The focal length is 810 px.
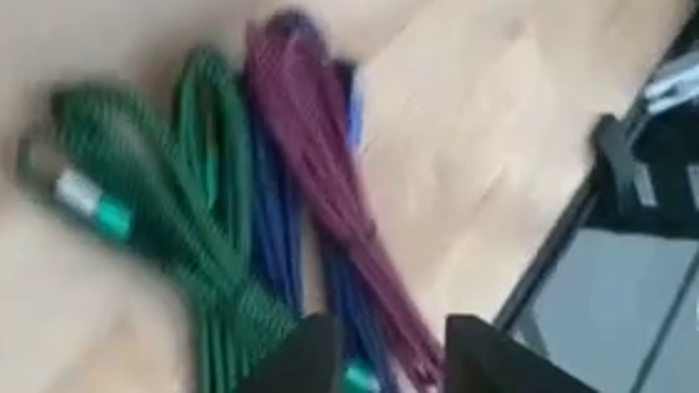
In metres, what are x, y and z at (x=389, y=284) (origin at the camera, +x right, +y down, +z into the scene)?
(0.014, 0.032, 0.293)

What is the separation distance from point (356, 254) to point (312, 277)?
0.02 metres

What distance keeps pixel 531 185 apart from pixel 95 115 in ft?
0.86

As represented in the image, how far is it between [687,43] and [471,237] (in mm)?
292

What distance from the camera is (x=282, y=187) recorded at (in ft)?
0.89

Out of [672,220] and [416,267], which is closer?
[416,267]

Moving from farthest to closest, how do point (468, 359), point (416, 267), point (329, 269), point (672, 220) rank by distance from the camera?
point (672, 220) > point (416, 267) > point (329, 269) > point (468, 359)

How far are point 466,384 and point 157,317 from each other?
6.89 inches

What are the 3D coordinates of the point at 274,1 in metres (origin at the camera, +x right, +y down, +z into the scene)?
(-0.026, -0.068, 0.282)

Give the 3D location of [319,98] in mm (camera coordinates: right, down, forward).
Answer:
(-10, -33, 274)

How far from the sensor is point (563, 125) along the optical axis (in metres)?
0.45

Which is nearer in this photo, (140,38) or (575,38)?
(140,38)

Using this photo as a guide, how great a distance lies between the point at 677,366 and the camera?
9.235ft

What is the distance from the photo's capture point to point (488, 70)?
0.39 meters

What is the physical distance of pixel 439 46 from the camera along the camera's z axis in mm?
356

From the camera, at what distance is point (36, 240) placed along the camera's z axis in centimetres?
22.0

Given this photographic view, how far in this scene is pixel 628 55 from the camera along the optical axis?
0.50 meters

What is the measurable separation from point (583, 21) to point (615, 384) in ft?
7.35

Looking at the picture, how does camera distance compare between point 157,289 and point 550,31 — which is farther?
point 550,31

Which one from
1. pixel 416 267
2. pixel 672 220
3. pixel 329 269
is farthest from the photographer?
pixel 672 220

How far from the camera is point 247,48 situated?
270 mm

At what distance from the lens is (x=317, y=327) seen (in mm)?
101

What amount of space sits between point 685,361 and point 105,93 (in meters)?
3.00
